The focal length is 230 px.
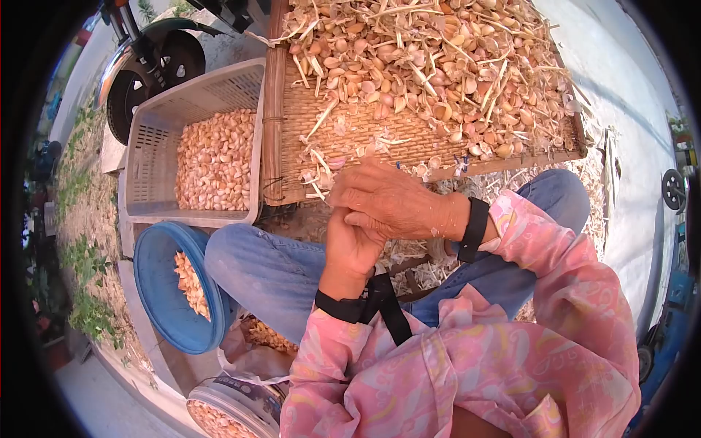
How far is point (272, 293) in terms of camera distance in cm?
32.3

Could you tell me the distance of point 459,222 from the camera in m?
0.233

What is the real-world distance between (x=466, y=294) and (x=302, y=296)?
26.6cm

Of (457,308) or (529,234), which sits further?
(457,308)

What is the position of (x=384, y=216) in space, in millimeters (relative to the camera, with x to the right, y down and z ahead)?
(20, -9, 233)

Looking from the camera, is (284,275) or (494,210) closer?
(494,210)

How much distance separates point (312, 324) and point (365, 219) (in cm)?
15.7

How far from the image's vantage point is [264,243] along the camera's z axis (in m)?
0.356

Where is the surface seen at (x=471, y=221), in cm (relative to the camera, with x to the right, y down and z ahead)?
(11.9, -0.4, 22.9)

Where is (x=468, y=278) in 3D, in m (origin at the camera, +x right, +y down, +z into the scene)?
(0.176, 0.091, 0.343)

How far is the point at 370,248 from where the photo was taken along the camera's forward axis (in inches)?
11.02

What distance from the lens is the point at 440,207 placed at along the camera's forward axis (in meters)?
0.241

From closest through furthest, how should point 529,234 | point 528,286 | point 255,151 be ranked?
1. point 529,234
2. point 528,286
3. point 255,151

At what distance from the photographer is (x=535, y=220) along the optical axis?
22.0 cm

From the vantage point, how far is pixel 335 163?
34.1 centimetres

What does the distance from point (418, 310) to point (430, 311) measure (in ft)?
0.067

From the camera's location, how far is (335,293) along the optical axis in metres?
0.266

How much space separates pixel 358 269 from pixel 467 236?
0.135 m

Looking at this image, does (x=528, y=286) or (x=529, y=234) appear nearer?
(x=529, y=234)

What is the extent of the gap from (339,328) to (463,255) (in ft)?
0.578

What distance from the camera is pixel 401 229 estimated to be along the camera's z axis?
0.237 metres

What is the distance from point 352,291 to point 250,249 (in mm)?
188

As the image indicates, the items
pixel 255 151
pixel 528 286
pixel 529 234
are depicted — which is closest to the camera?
pixel 529 234
